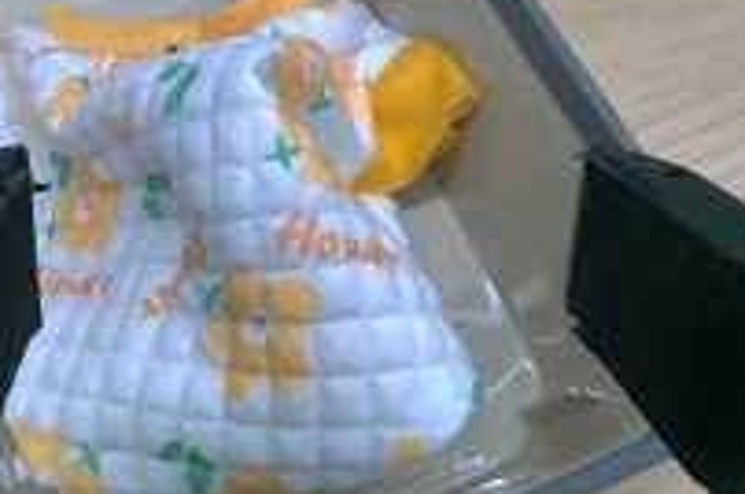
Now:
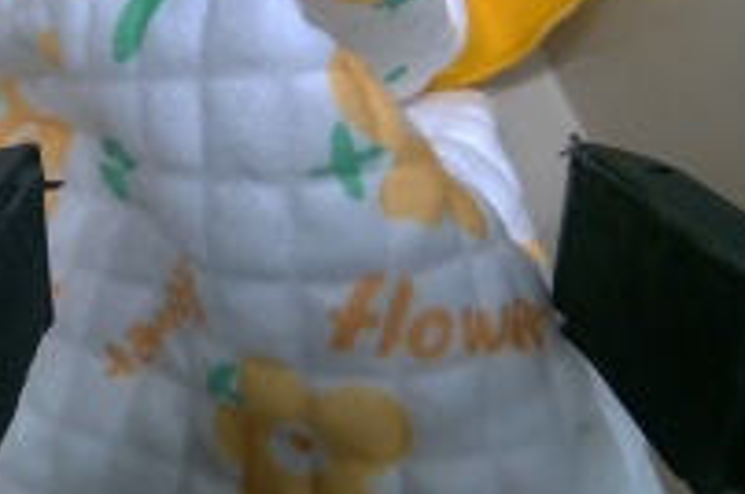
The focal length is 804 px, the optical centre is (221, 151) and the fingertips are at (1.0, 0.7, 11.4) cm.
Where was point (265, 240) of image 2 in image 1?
[241, 195]
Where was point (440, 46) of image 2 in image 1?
[352, 149]
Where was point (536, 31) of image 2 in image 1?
[421, 156]
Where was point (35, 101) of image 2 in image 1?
[100, 171]
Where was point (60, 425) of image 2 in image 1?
[110, 353]
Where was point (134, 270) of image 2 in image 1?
[162, 256]
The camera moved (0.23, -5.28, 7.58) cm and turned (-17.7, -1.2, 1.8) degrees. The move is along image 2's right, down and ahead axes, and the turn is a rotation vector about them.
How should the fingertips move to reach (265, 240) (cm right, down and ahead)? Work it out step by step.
Same point in image 1: (241, 195)
Lens distortion: small
With the camera's turn undone = (241, 195) rotated by (17.7, 1.2, -1.8) degrees = (256, -59)
Shift in y = -59 - 240 = -299 px
Pixels from centre = -59 - 151 = -210 px
Depth = (focal length * move down - pixels from centre * move ahead) / shift = (804 * (-5.28) - (-210) * 7.58) / (-299) = (-4245.12 - (-1591.8)) / (-299) = -2653.32 / (-299) = 8.9 cm
Right of the camera = (x - centre x) * depth / focal length = (265 - 221) * 8.9 / 804 = 0.5 cm
Down from the camera = (y - centre y) * depth / focal length = (240 - 151) * 8.9 / 804 = 1.0 cm
Offset = (right, down, depth) - fingertips = (0.5, 1.0, 8.9) - (1.0, 0.7, 11.4) = (-0.5, 0.3, -2.5) cm
Is that point where the fingertips would close? yes
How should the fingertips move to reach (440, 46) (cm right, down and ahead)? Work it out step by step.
Same point in image 1: (352, 149)
Lens distortion: small
With the camera's turn undone = (352, 149) rotated by (17.7, 1.2, -1.8) degrees = (372, -113)
Shift in y = -113 - 46 = -159 px
Pixels from centre = -113 - 151 = -264 px
Depth = (focal length * move down - pixels from centre * move ahead) / shift = (804 * (-5.28) - (-264) * 7.58) / (-159) = (-4245.12 - (-2001.12)) / (-159) = -2244 / (-159) = 14.1 cm
Right of the camera = (x - centre x) * depth / focal length = (440 - 221) * 14.1 / 804 = 3.8 cm
Down from the camera = (y - centre y) * depth / focal length = (46 - 151) * 14.1 / 804 = -1.8 cm
Offset = (right, down, depth) - fingertips = (3.8, -1.8, 14.1) - (1.0, 0.7, 11.4) = (2.8, -2.5, 2.7) cm
Is that point where the fingertips would close? no
